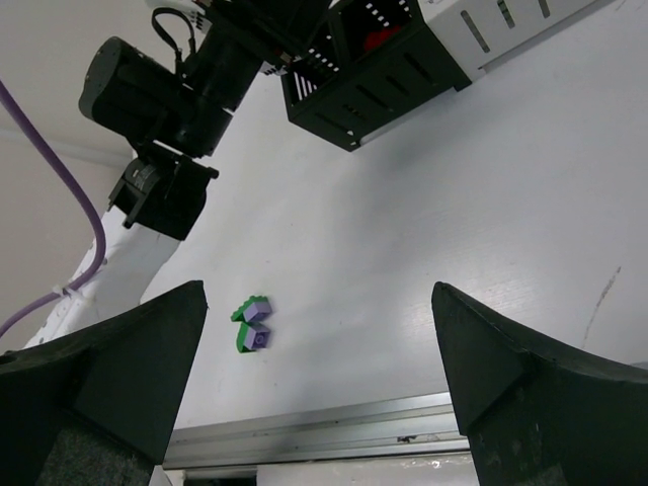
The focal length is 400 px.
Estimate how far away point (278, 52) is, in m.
0.341
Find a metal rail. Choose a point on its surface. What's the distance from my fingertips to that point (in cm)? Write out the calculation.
Where the fingertips would meet: pixel (317, 291), depth: about 14.9 cm
Metal rail: pixel (324, 433), depth: about 55.8 cm
Ahead = object depth - fingertip depth = 55.8 - 14.9 = 40.9 cm
Right of the fingertips: about -0.6 cm
Down from the fingertips: about 25.4 cm
Distance = sqrt(ahead^2 + right^2 + down^2) = sqrt(40.9^2 + (-0.6)^2 + 25.4^2) = 48.1 cm
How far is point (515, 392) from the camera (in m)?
0.081
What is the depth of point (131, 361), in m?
0.095
